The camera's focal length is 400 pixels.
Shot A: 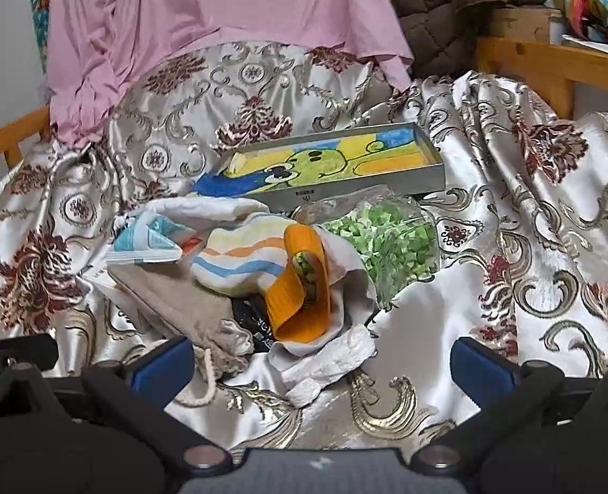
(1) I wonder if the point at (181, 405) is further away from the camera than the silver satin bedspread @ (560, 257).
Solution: No
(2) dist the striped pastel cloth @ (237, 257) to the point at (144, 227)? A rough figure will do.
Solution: Around 0.09 m
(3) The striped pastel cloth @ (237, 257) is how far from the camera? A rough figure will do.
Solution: Around 0.37 m
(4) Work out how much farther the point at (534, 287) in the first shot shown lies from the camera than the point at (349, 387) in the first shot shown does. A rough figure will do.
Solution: Around 0.08 m
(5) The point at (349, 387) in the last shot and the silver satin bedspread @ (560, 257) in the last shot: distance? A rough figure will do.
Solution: Around 0.22 m
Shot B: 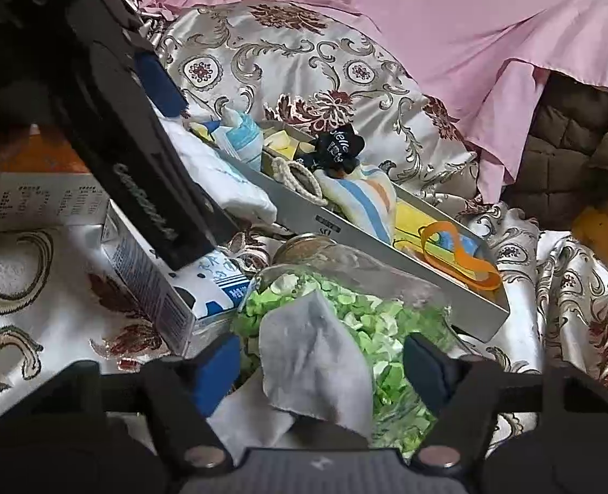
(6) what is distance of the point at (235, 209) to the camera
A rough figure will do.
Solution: Around 0.26 m
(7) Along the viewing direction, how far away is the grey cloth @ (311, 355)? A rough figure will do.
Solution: Around 0.16 m
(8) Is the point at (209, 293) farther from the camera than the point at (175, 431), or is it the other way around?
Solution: The point at (209, 293)
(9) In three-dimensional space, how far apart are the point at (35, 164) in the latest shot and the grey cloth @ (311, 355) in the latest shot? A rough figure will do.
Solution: Around 0.18 m
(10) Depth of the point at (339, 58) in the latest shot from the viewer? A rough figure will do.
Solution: Around 0.68 m
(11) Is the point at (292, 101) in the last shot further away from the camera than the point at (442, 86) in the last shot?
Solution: No
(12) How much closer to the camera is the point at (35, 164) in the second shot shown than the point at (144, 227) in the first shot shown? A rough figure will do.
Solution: 0.17 m
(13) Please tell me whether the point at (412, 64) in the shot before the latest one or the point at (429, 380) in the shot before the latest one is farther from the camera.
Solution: The point at (412, 64) in the shot before the latest one
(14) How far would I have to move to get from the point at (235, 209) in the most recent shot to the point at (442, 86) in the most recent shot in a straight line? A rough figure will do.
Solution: Around 0.92 m
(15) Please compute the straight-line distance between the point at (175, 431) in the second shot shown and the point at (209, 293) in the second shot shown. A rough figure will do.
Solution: Around 0.16 m
